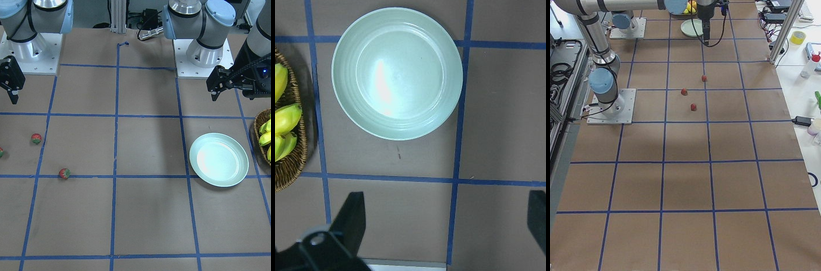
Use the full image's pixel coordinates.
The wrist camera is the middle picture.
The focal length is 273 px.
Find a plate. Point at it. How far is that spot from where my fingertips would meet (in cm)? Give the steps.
Where the fingertips would meet: pixel (446, 196), depth ≈ 15.9 cm
Plate: pixel (397, 73), depth ≈ 42.3 cm
Ahead = object depth - fingertip depth = 42.3 - 15.9 = 26.4 cm
Right of the fingertips ≈ -5.7 cm
Down from the fingertips ≈ -12.7 cm
Distance = √(ahead² + right² + down²) = √(26.4² + (-5.7)² + (-12.7)²) = 29.8 cm
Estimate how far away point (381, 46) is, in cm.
41.1
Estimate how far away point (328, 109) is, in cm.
45.3
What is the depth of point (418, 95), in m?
0.432
